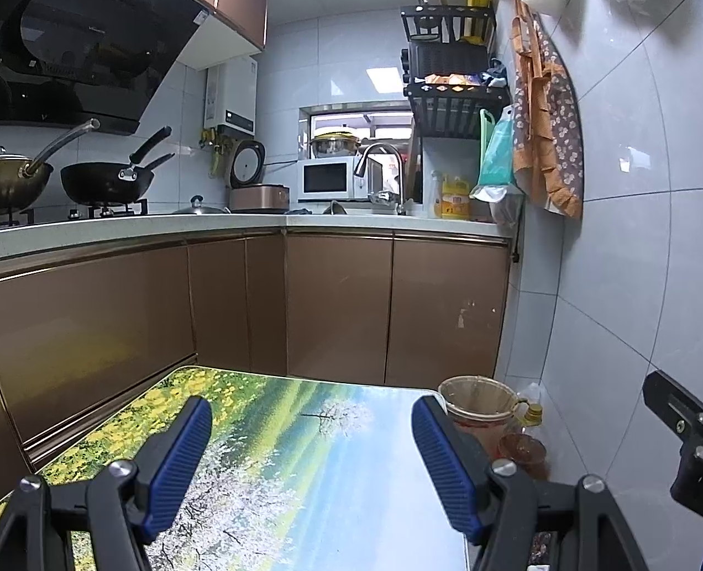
Input: Taking 300 mm as the threshold, is pixel column 266, row 424 beyond it from the camera?
Output: yes
Input: Depth check: is pixel column 190, row 56 in front of pixel column 60, row 265 from the camera's point of view?
Output: no
Input: Let me know the depth of pixel column 250, row 156. Roughly is fine.
Output: 1788 mm
